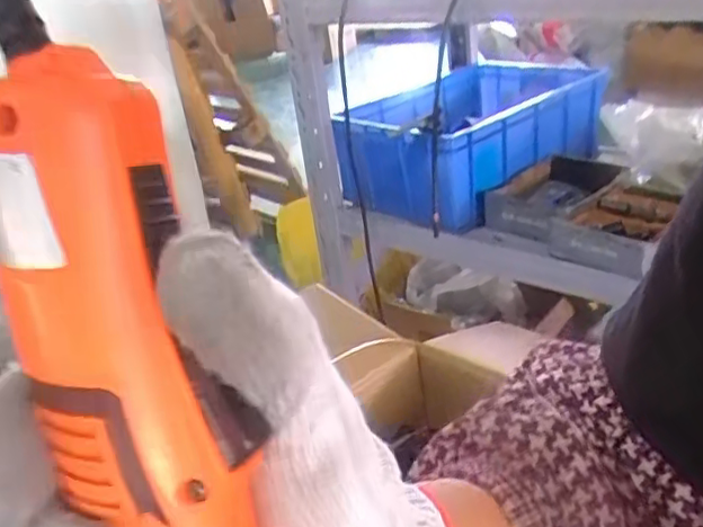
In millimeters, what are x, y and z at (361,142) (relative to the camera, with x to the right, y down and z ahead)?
(19, -240, 1362)

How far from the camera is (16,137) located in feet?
0.448

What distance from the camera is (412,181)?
4.738 feet

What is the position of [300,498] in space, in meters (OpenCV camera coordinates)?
(-0.012, 0.054, 0.160)

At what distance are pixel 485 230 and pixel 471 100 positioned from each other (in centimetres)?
49.5

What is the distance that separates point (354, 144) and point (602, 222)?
1.605ft

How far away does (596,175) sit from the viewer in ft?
5.100

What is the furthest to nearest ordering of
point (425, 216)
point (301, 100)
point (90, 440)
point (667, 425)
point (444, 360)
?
point (425, 216)
point (301, 100)
point (444, 360)
point (667, 425)
point (90, 440)

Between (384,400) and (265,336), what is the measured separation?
68.7 centimetres

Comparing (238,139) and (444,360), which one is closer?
(444,360)

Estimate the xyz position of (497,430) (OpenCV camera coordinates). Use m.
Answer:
(0.061, 0.070, 0.287)

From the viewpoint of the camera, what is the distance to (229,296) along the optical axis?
0.436 feet

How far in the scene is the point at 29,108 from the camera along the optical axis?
5.43 inches

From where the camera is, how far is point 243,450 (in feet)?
0.476

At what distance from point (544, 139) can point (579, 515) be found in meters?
1.271

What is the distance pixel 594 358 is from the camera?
0.325 meters

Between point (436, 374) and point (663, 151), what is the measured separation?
87.9 cm

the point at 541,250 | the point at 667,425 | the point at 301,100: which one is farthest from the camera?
the point at 301,100

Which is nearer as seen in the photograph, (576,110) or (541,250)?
(541,250)

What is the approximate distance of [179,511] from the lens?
14.7cm

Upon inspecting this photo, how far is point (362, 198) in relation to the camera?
1462 mm

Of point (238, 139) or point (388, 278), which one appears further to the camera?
point (238, 139)

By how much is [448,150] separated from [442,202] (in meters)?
0.095
